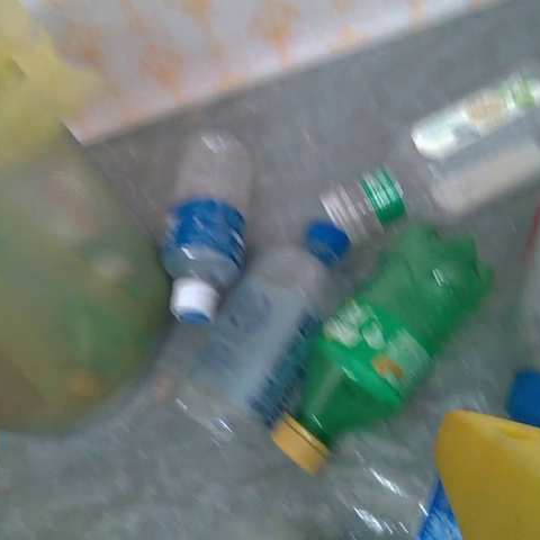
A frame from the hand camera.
Query: Of the two ends of the x-interval covering the bottle at (204, 246) and the blue cap at (326, 241), which, left or right, is set by the bottle at (204, 246)?
Result: left
Query: A person faces the camera. To push the blue cap at (326, 241) toward the bottle at (204, 246), which way should they slide it, their left or right?
Result: right
